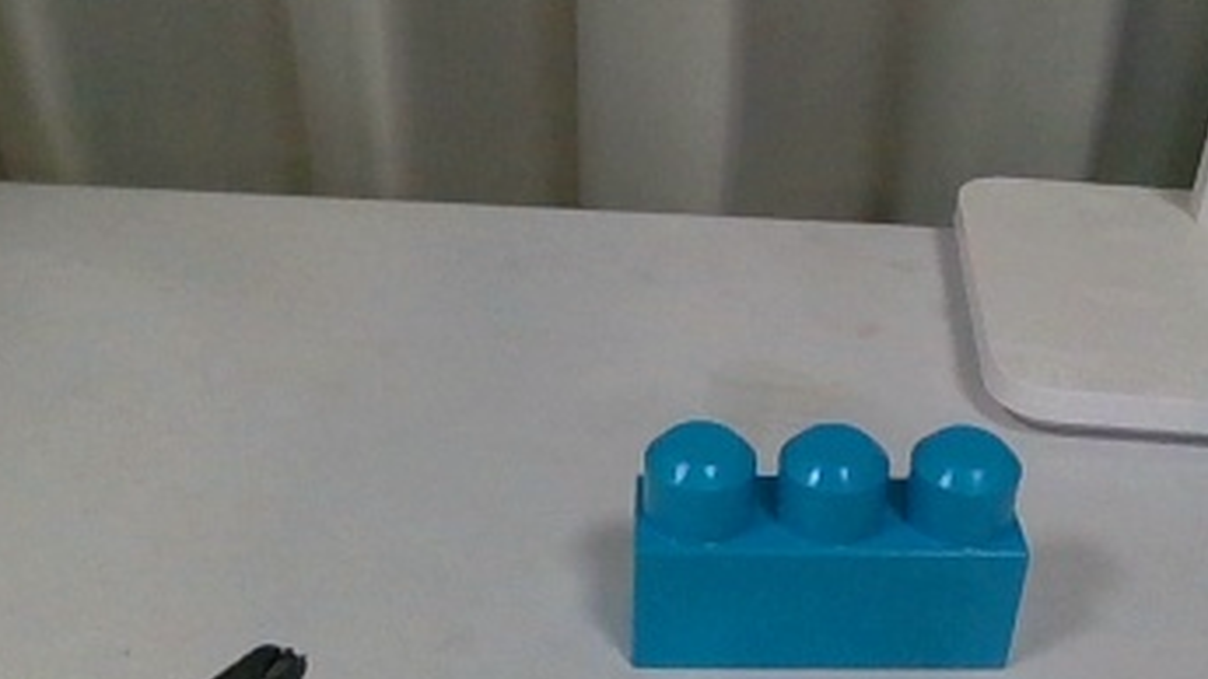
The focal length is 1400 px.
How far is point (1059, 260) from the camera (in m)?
0.51
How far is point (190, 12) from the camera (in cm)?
59.5
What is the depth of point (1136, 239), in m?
0.53
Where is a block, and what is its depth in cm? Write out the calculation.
Position in the image: (828, 561)
Edges: (635, 544), (1024, 544)
Apparent size = 1024 - 635 = 389 px
True size ≈ 9.2 cm
Depth = focal length · true size / apparent size = 1400 · 9.2 / 389 = 33.1 cm
